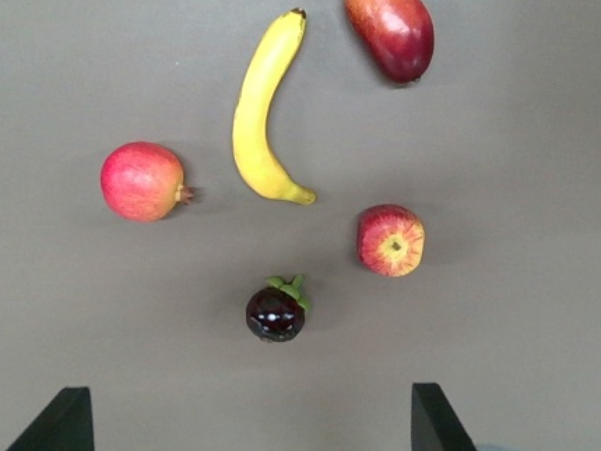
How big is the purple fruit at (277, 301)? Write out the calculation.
Actual span: about 6.5 cm
Endpoints: (277, 277), (277, 341)
Apparent span = 341 - 277 = 64 px
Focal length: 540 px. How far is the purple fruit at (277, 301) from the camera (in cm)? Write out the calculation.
Depth = focal length * actual span / apparent span = 540 * 6.5 / 64 = 54.8 cm
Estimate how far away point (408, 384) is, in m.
0.615
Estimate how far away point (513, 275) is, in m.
0.585
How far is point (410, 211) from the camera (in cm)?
52.9
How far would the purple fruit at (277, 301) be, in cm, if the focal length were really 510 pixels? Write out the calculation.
Depth = focal length * actual span / apparent span = 510 * 6.5 / 64 = 51.8 cm
